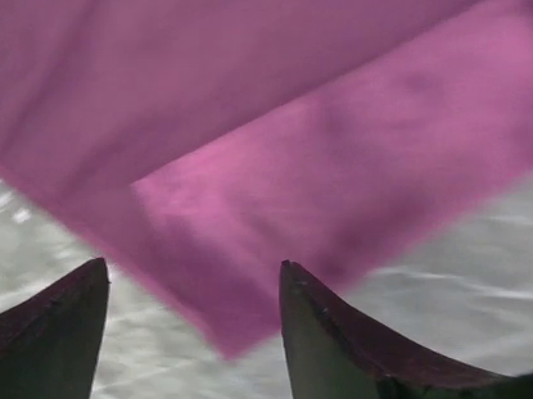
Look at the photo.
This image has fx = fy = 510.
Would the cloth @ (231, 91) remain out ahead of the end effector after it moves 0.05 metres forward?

Yep.

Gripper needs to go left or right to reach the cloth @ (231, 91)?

Right for the cloth @ (231, 91).

